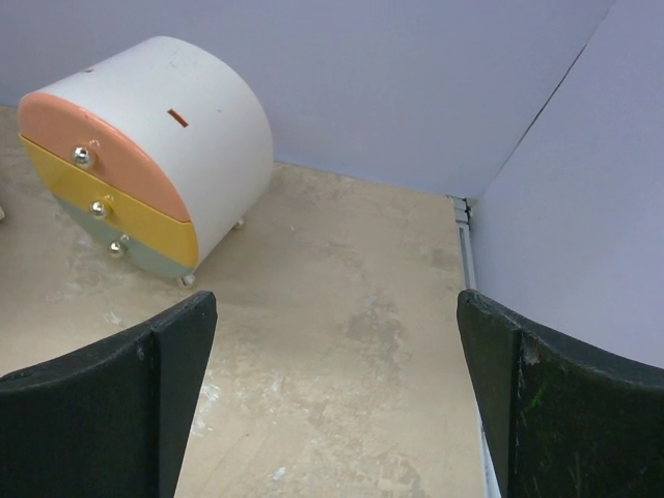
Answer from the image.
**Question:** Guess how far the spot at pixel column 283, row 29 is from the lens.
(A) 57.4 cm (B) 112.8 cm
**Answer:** (A)

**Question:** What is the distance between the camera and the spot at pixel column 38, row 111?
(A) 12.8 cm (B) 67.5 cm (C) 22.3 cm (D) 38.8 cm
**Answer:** (D)

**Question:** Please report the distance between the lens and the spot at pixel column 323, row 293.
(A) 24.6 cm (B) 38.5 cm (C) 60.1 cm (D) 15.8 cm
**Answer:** (C)

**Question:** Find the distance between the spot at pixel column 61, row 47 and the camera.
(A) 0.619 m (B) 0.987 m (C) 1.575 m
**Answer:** (A)

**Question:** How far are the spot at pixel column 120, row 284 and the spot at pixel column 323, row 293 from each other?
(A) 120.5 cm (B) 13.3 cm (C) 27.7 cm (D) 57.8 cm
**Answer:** (C)

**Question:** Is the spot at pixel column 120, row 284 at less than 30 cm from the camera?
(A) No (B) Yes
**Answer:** (A)

